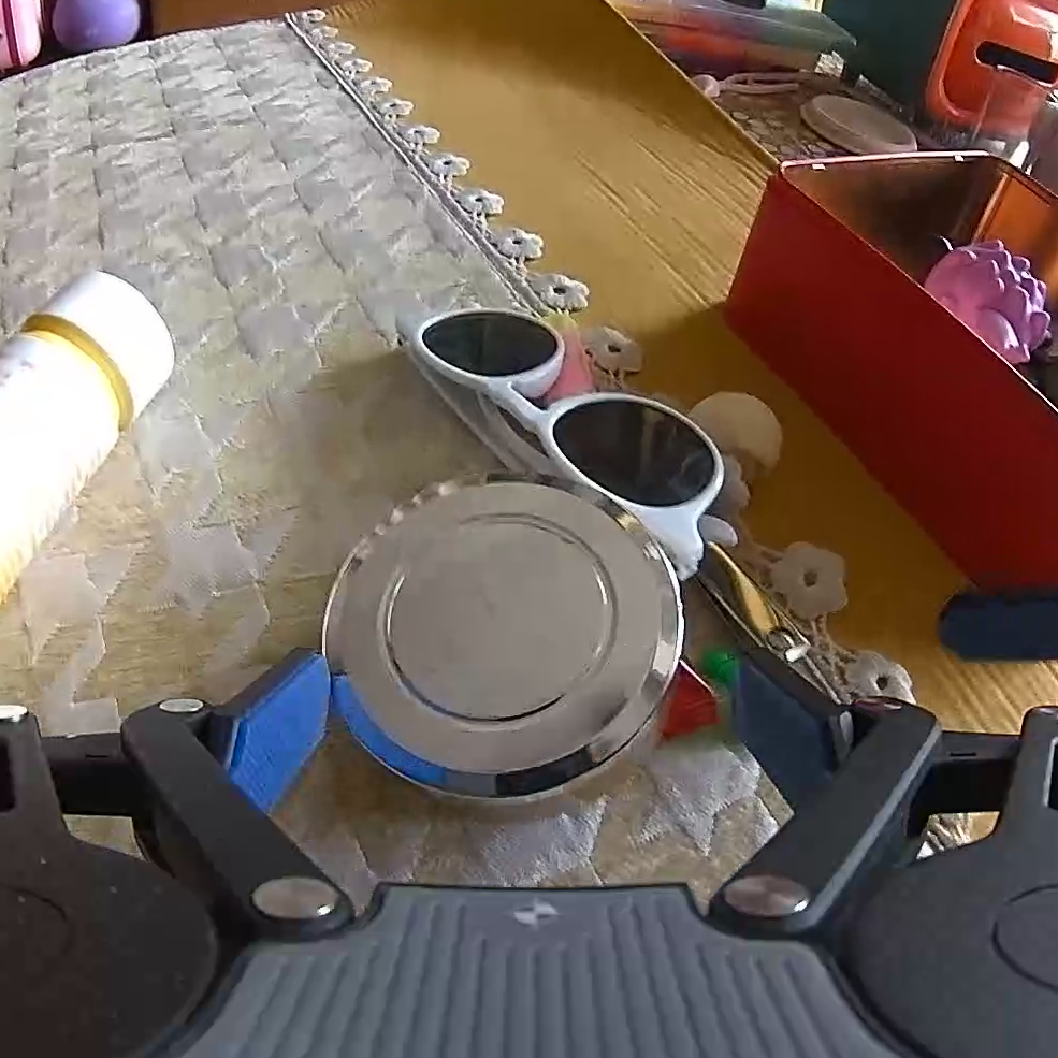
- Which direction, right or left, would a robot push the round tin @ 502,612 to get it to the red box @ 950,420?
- right
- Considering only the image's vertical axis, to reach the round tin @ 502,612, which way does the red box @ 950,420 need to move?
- down
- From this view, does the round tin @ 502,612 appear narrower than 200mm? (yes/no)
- yes
